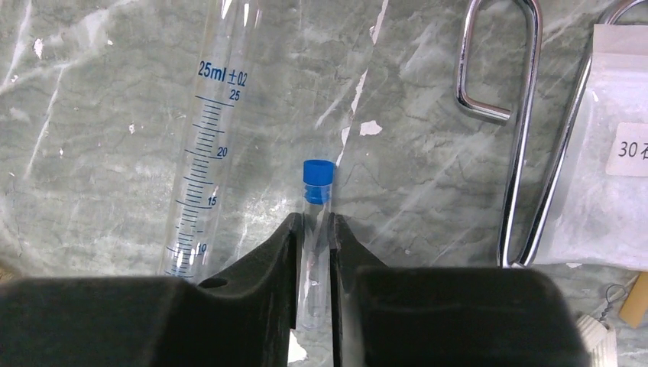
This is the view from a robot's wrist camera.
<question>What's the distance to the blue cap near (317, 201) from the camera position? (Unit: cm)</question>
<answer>Somewhere near 14.7 cm.</answer>
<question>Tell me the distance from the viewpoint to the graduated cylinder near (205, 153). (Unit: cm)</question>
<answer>Roughly 13.3 cm.</answer>
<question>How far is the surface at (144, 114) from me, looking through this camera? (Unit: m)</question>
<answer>Maybe 0.144 m.</answer>
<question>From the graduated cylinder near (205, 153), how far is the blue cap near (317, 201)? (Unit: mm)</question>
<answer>My estimate is 51 mm.</answer>
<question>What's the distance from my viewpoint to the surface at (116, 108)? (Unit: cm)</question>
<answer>The depth is 14.5 cm.</answer>
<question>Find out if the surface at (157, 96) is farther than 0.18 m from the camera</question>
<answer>no</answer>
